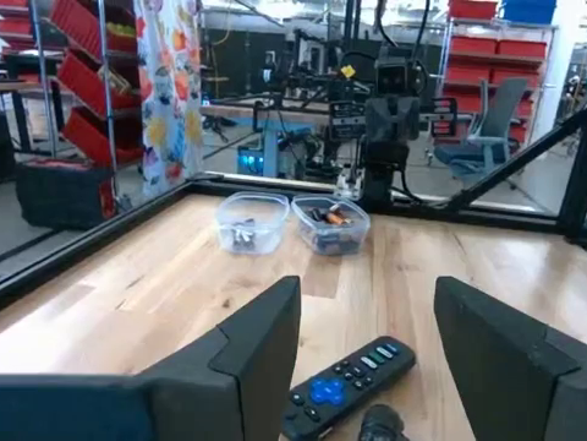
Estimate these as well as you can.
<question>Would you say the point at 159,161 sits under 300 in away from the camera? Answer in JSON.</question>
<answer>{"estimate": true}</answer>
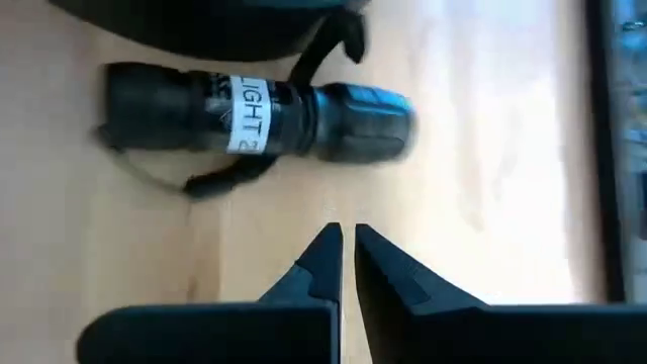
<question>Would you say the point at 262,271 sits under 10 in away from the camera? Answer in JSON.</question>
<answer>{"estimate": true}</answer>
